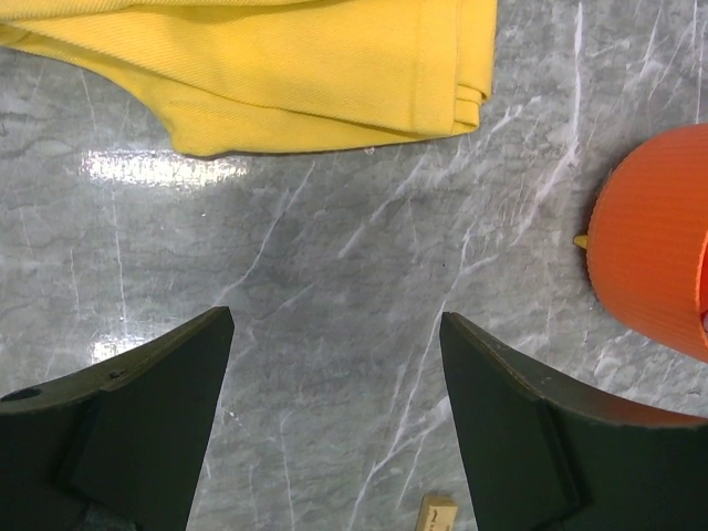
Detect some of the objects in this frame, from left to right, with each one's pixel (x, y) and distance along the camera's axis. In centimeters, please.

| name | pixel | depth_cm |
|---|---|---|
| yellow cloth | [220, 75] | 21.3 |
| orange plastic cup | [647, 238] | 24.3 |

